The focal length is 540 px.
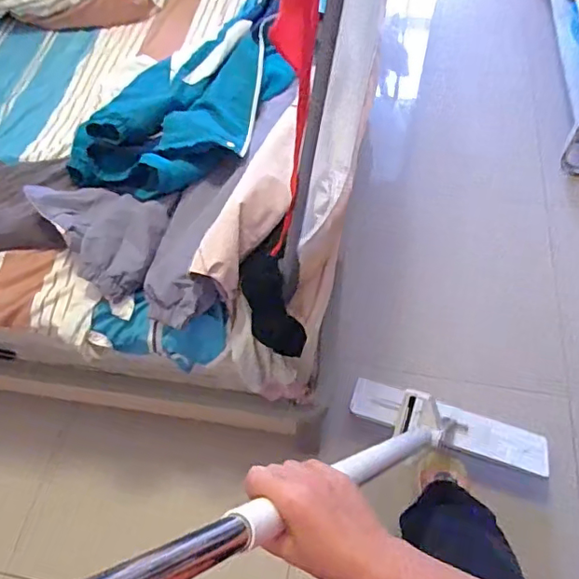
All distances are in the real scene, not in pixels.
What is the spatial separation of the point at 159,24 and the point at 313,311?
883 millimetres

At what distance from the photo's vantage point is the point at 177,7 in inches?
53.47

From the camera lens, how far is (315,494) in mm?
436

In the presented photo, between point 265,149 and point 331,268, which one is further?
point 331,268

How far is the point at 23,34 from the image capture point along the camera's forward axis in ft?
4.367

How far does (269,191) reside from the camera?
83.7 centimetres

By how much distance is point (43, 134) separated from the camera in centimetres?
115.6

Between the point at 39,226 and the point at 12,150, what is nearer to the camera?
the point at 39,226

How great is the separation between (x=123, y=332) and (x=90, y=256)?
142 millimetres

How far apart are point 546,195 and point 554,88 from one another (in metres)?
0.460

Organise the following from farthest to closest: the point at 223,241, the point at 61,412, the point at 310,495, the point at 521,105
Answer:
the point at 521,105 → the point at 61,412 → the point at 223,241 → the point at 310,495

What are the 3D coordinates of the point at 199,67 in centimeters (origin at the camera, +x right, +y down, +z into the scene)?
(-17.8, -44.0, 104.9)

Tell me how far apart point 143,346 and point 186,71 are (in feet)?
1.776

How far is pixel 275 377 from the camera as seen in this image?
92.7 cm

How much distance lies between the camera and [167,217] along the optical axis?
3.012 ft

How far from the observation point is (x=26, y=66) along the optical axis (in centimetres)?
127.2

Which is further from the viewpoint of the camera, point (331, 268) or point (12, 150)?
point (12, 150)

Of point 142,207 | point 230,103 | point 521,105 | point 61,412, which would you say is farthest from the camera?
point 521,105

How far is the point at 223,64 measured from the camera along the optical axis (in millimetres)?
1065

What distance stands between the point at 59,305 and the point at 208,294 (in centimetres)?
28.7

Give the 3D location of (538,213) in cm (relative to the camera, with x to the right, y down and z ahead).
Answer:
(74.5, -23.1, 165.5)

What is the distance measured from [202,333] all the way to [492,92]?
2.069 metres

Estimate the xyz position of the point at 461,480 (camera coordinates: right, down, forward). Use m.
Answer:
(0.355, 0.394, 1.156)
